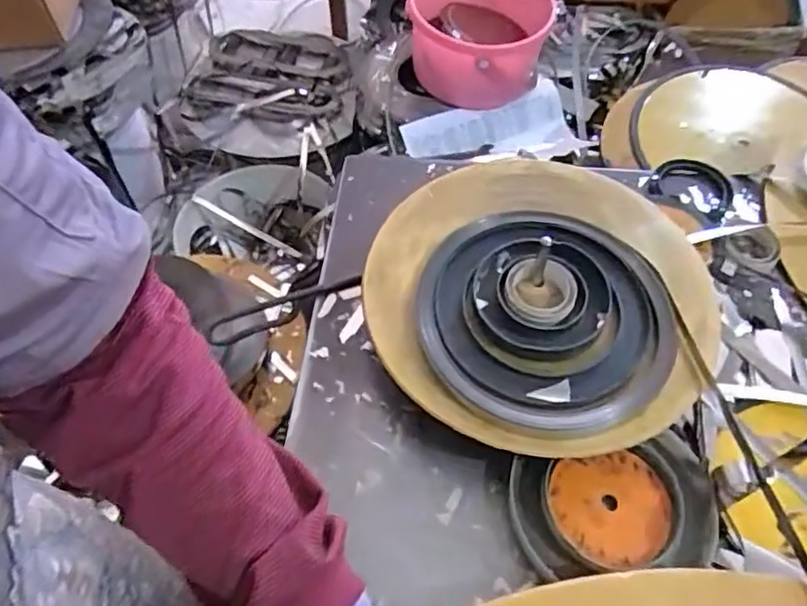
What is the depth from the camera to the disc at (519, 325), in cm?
53.8
